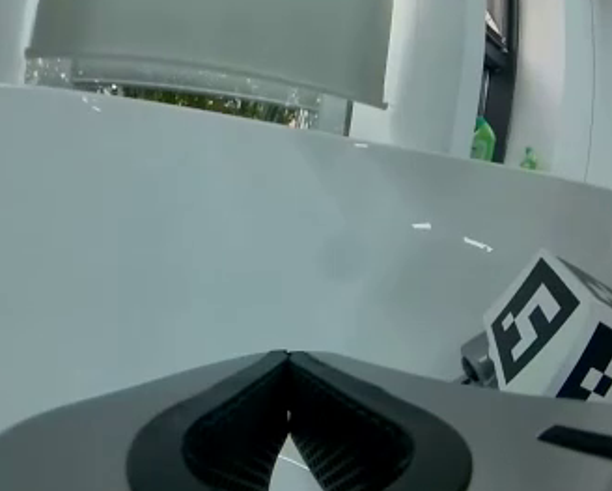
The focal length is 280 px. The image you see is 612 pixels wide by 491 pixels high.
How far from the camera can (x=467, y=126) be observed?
1.716 ft

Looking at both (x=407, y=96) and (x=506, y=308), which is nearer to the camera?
(x=506, y=308)

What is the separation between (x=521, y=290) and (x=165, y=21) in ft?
1.880

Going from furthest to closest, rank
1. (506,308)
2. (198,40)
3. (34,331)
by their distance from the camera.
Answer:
(198,40), (34,331), (506,308)

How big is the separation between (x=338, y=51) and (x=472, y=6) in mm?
311

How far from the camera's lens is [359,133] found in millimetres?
732

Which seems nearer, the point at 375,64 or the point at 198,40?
the point at 198,40

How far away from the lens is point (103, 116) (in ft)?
0.653

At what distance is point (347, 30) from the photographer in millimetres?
513

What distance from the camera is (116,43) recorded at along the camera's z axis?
0.329 metres

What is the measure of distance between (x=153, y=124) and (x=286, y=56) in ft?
1.211

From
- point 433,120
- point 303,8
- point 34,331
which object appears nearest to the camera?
point 34,331

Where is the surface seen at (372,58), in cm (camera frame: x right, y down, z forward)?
(15.9, -42.6, 56.3)

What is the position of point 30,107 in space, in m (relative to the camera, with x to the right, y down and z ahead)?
(-0.240, -0.117, 0.164)

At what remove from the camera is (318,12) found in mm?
468

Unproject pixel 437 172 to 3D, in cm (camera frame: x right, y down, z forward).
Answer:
(13.7, -7.3, 27.3)

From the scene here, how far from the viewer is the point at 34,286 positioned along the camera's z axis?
21.0 centimetres

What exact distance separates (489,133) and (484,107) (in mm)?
684

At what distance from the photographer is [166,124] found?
8.86 inches

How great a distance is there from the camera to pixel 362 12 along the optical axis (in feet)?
1.685

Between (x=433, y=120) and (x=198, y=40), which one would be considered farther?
(x=433, y=120)

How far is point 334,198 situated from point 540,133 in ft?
3.967

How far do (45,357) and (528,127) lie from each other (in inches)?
61.18
